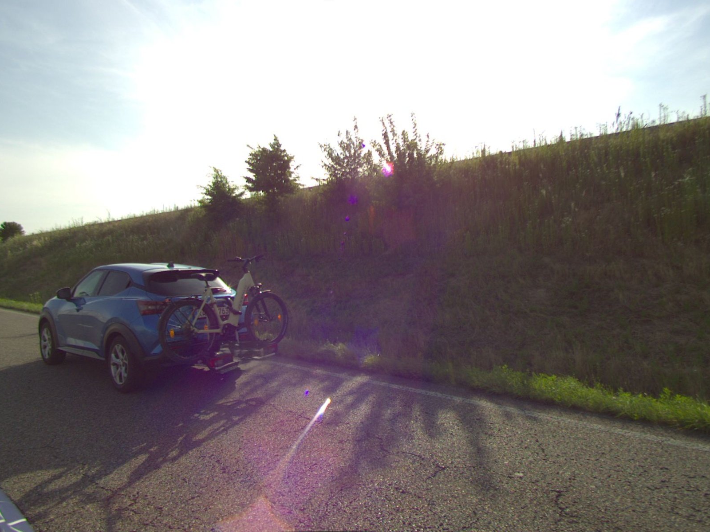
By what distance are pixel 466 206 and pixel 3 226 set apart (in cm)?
5816

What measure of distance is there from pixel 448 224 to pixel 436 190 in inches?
67.0

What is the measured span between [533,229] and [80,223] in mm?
39313

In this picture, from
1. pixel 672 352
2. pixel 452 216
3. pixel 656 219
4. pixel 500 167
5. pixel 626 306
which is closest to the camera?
pixel 672 352

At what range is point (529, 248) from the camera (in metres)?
10.1

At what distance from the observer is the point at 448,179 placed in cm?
1417

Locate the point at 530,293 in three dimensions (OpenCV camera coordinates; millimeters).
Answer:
(3404, 518, 8842)

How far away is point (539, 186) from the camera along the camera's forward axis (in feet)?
40.2

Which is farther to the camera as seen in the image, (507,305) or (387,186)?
(387,186)

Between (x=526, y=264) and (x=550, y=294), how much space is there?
114 cm

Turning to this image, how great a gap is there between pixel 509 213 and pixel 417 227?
9.03 ft

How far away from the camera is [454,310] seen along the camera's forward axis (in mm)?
9321

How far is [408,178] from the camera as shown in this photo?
13.6 m

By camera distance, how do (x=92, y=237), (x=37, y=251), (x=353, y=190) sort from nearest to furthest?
(x=353, y=190), (x=92, y=237), (x=37, y=251)

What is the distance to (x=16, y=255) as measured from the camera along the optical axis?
39407 mm

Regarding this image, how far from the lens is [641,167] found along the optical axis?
1078 centimetres

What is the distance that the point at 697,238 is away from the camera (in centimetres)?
831

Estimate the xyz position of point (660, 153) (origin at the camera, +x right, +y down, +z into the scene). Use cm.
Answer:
(731, -263, 1103)

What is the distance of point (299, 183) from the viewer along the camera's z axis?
1833 cm

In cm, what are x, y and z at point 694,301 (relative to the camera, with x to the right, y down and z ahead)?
(530, 55, 723)

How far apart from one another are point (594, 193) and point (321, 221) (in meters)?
8.84

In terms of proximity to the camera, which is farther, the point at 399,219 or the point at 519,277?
the point at 399,219

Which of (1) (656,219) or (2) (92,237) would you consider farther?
(2) (92,237)
